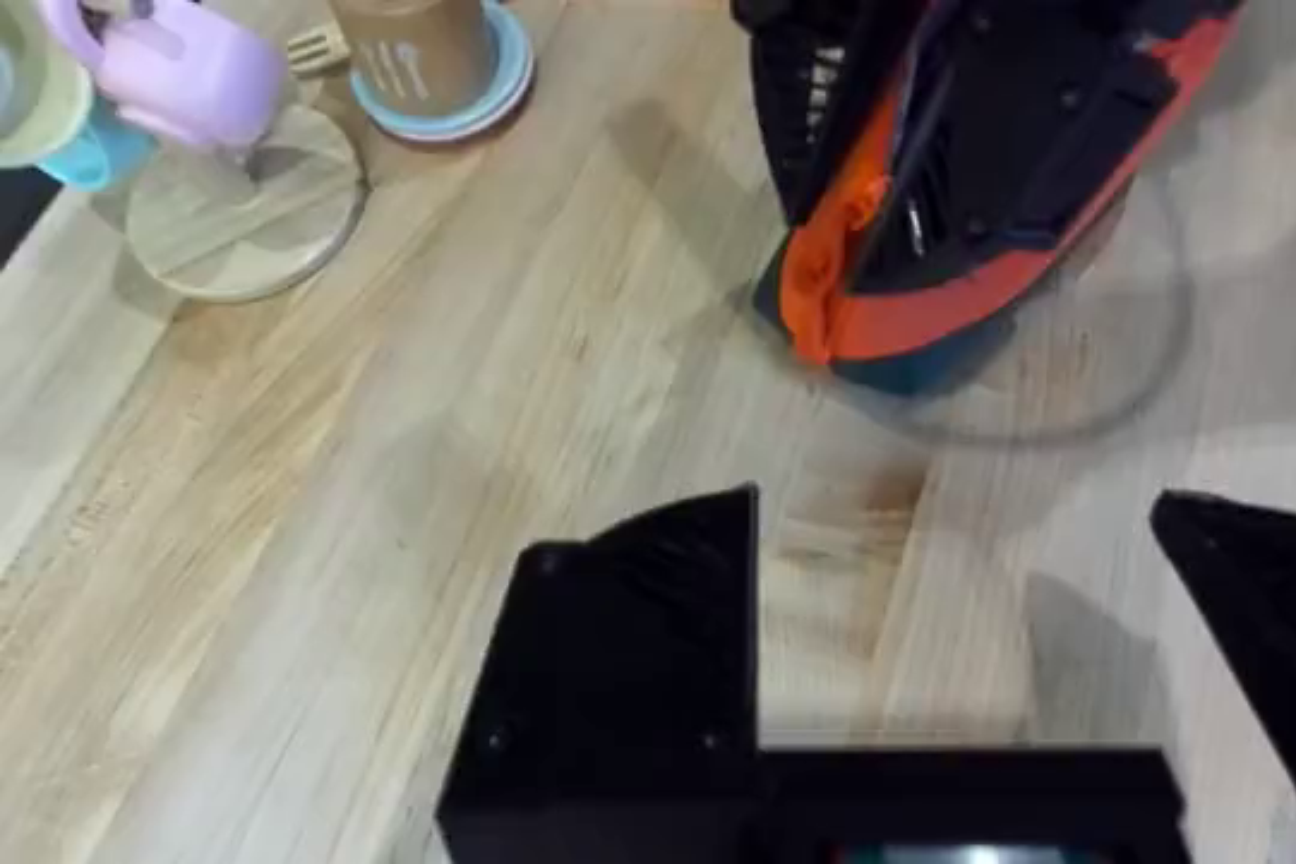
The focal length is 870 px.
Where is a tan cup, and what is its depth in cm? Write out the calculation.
Pixel: (423, 51)
Edges: (354, 58), (495, 58)
Apparent size = 495 - 354 = 141 px
True size ≈ 5.6 cm
Distance = focal length · true size / apparent size = 870 · 5.6 / 141 = 34.6 cm
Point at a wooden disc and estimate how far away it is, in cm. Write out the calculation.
Pixel: (226, 248)
Edges: (135, 253), (358, 171)
Apparent size = √((358 - 135)² + (253 - 171)²) = 238 px
True size ≈ 9.8 cm
Distance = focal length · true size / apparent size = 870 · 9.8 / 238 = 35.8 cm
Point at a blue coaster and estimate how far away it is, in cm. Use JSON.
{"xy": [450, 128], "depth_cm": 37.9}
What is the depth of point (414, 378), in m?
0.353
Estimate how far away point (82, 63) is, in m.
0.270
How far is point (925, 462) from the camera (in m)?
0.330
